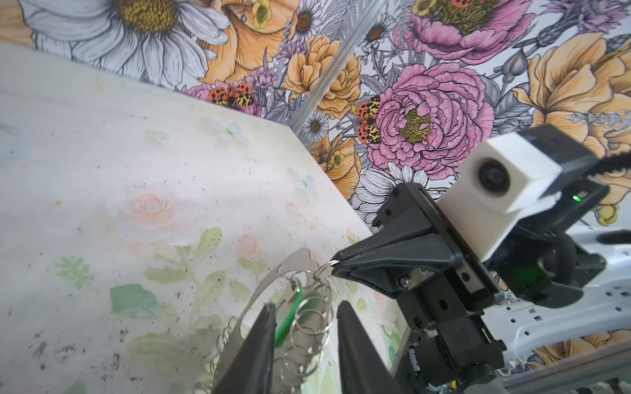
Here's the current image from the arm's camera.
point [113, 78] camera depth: 0.44 meters
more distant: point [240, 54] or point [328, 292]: point [240, 54]
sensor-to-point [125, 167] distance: 0.33 meters
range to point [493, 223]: 0.14 meters
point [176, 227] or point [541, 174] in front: point [541, 174]
